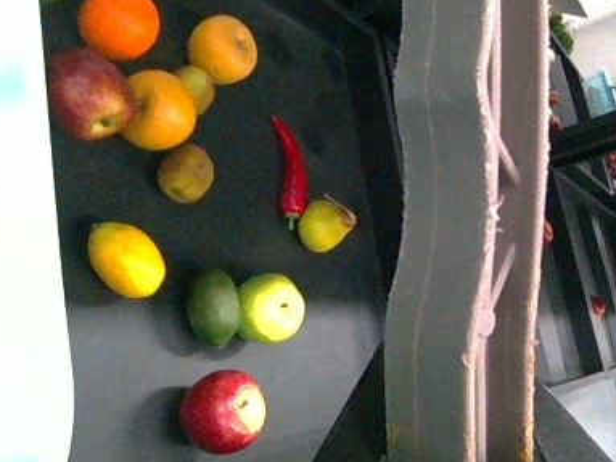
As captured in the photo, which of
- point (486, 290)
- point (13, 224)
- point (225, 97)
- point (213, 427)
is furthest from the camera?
point (225, 97)

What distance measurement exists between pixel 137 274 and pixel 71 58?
0.662 ft

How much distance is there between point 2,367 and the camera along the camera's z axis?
242 mm

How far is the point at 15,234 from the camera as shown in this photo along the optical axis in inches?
9.35

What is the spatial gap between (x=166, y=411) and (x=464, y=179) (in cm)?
61.6

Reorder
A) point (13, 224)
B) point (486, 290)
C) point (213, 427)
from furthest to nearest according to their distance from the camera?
point (213, 427) → point (13, 224) → point (486, 290)

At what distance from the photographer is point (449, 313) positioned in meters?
0.065

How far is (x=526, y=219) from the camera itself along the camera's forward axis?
0.230 feet

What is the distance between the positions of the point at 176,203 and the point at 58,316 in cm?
48.9

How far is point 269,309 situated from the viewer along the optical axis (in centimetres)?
71.4

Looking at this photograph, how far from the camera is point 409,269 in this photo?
2.71 inches

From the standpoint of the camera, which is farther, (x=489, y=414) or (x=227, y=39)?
(x=227, y=39)

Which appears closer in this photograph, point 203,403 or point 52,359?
point 52,359

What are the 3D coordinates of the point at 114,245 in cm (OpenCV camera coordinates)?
(-17.0, 1.3, 59.6)

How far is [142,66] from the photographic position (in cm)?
73.9

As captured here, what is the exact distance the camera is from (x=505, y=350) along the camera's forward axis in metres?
0.069

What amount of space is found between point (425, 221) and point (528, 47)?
24mm

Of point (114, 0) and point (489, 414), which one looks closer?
point (489, 414)

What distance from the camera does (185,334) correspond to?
2.239 feet

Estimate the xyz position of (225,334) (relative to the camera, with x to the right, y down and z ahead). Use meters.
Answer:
(-0.083, 0.107, 0.681)

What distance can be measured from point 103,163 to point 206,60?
200 millimetres

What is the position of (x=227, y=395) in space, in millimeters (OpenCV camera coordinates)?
(-75, 157, 629)
